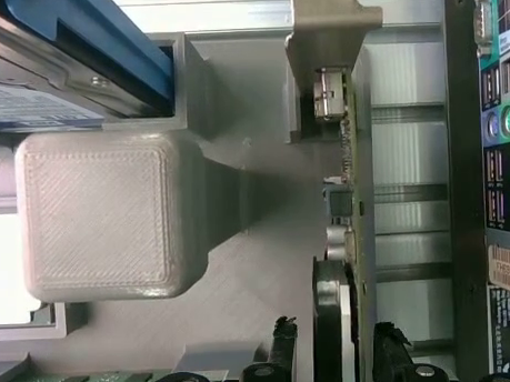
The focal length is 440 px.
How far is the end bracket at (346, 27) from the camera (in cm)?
9.4
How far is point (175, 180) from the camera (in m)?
0.072
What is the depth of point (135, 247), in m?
0.070
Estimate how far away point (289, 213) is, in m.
0.213
